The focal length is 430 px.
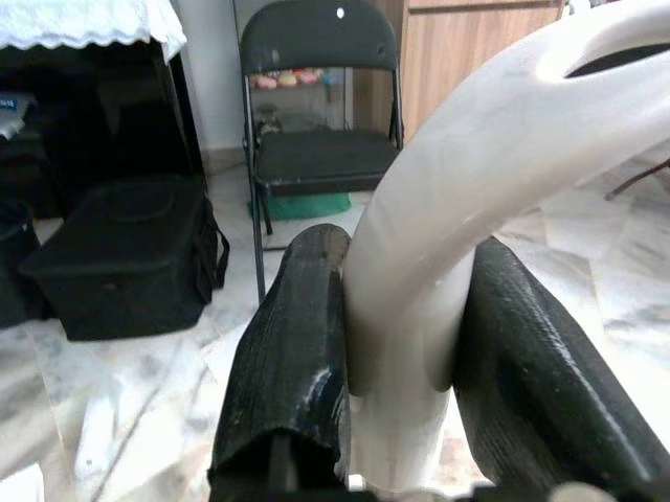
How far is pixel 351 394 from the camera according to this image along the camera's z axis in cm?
8.0

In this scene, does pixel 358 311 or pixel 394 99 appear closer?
pixel 358 311

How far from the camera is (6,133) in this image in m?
0.999

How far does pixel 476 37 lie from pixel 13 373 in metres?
1.543

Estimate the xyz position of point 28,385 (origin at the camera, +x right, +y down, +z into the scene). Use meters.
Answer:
(-0.682, 0.314, 0.938)

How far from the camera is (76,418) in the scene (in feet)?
2.878

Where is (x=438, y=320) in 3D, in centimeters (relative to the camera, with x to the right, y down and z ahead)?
(1.6, 1.1, 6.4)

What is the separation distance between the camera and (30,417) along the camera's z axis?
88.0 cm

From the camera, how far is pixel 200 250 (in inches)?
42.50

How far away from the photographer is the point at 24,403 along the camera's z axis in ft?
2.968

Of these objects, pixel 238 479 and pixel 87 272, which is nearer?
pixel 238 479

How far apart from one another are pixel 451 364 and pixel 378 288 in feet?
0.074

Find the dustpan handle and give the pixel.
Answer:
(462,199)

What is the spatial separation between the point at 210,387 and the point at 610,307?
101.8 centimetres

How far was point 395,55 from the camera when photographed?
3.522ft

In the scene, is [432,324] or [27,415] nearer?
[432,324]

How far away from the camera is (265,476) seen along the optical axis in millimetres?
64

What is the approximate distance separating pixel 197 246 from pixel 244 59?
0.474 metres
